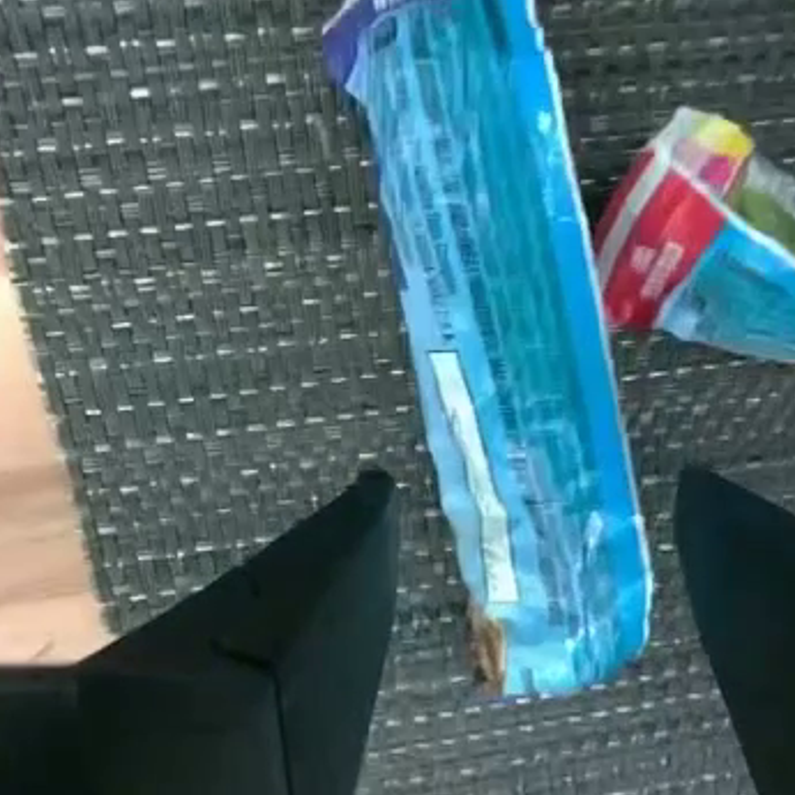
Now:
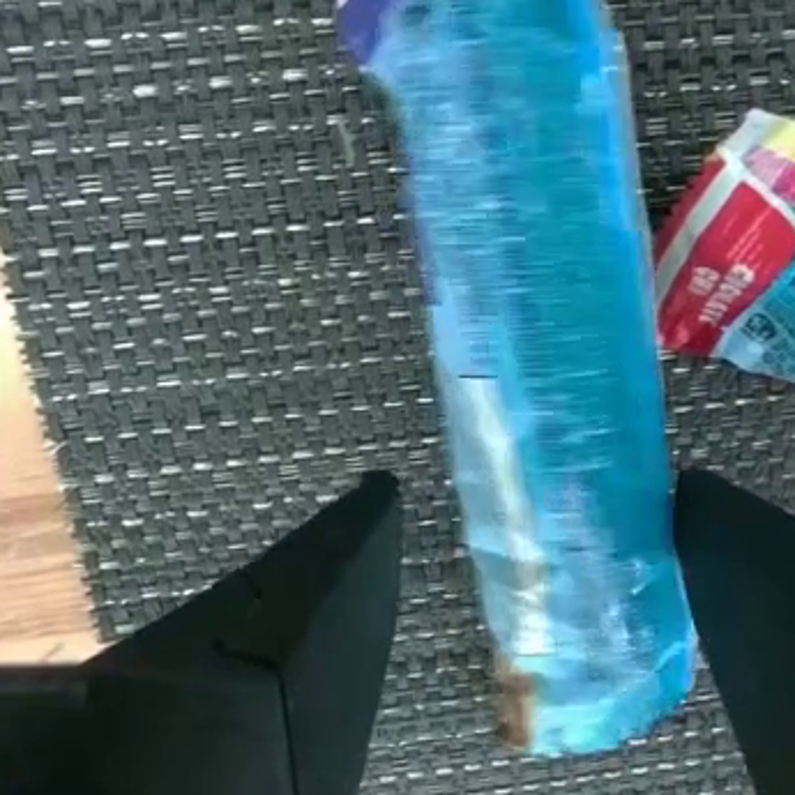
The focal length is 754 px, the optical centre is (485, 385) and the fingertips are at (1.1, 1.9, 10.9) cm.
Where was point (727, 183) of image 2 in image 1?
[657, 171]
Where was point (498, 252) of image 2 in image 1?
[458, 241]
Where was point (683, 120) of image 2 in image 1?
[622, 118]
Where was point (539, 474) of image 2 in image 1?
[501, 436]
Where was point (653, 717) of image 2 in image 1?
[611, 662]
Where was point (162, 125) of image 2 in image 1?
[156, 124]
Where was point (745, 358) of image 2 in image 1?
[682, 328]
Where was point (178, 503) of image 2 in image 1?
[172, 471]
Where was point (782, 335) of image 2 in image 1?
[711, 305]
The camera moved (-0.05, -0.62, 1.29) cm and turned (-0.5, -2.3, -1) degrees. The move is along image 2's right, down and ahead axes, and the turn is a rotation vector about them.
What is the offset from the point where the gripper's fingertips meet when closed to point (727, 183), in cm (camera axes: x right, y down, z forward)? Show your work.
In image 1: (657, 171)
Lens distortion: small
With the camera's turn undone = (657, 171) rotated by (0.5, 2.3, 1) degrees = (693, 165)
Parallax in x = 693 - 727 = -34 px
Pixels from centre = 693 - 485 = 208 px
Depth = (focal length × move right - pixels from centre × move ahead) / parallax = (754 × (-0.05) - 208 × 1.29) / (-34) = (-37.7 - 268.32) / (-34) = -306.02 / (-34) = 9.0 cm
Right of the camera = (x - centre x) × depth / focal length = (727 - 485) × 9.0 / 754 = 2.9 cm
Down from the camera = (y - centre y) × depth / focal length = (183 - 385) × 9.0 / 754 = -2.4 cm
From the fingertips = (right, down, depth) - fingertips = (2.9, -2.4, 9.0) - (1.1, 1.9, 10.9) = (1.8, -4.3, -1.9) cm
Is that point where the fingertips would close? no
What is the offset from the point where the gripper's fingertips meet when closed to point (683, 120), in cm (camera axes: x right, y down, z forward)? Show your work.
In image 1: (622, 118)
Lens distortion: small
With the camera's turn undone = (622, 118) rotated by (0.5, 2.3, 1) degrees = (659, 111)
Parallax in x = 659 - 683 = -24 px
Pixels from centre = 659 - 485 = 174 px
Depth = (focal length × move right - pixels from centre × move ahead) / parallax = (754 × (-0.05) - 174 × 1.29) / (-24) = (-37.7 - 224.46) / (-24) = -262.16 / (-24) = 10.9 cm
Right of the camera = (x - centre x) × depth / focal length = (683 - 485) × 10.9 / 754 = 2.9 cm
Down from the camera = (y - centre y) × depth / focal length = (120 - 385) × 10.9 / 754 = -3.8 cm
From the fingertips = (right, down, depth) - fingertips = (2.9, -3.8, 10.9) - (1.1, 1.9, 10.9) = (1.8, -5.7, 0.0) cm
Is that point where the fingertips would close? no
